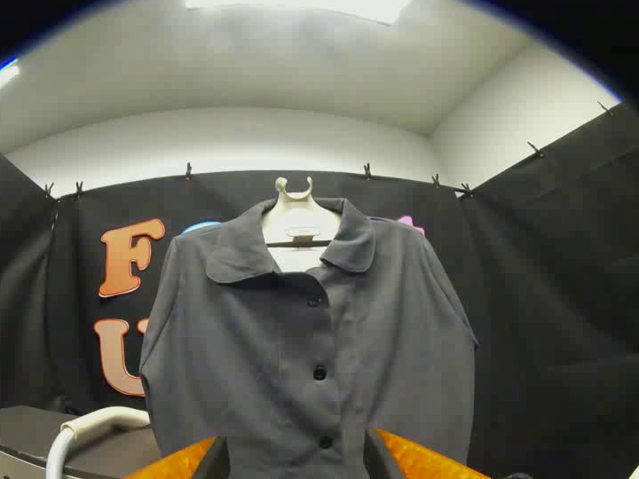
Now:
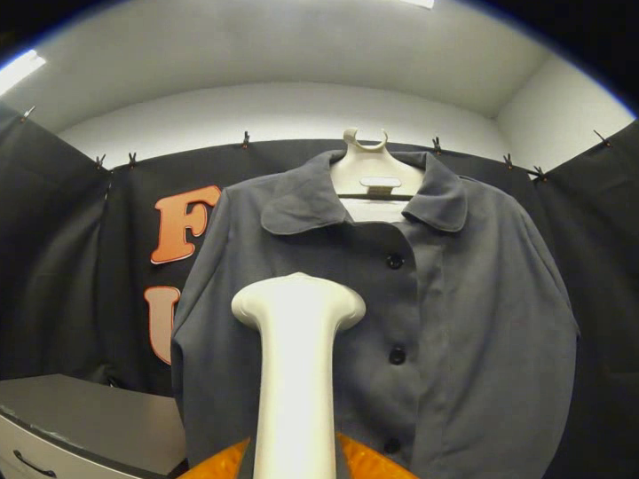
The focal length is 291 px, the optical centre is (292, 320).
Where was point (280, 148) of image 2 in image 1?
[221, 180]
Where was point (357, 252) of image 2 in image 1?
[282, 295]
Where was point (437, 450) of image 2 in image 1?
[362, 444]
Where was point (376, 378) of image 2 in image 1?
[304, 391]
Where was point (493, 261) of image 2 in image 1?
[397, 292]
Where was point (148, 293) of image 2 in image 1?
[98, 325]
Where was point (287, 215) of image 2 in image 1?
[227, 265]
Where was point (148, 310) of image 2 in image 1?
[99, 342]
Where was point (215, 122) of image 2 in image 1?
[158, 150]
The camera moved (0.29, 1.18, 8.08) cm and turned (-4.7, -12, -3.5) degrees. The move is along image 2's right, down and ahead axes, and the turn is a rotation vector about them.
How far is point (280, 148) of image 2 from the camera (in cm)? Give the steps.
Same point in image 1: (221, 180)
Lens distortion: too large to triangulate
Depth by eye ~ 103.0 cm
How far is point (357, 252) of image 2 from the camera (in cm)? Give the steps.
Same point in image 1: (282, 295)
Lens distortion: too large to triangulate
Depth by eye ~ 27.0 cm
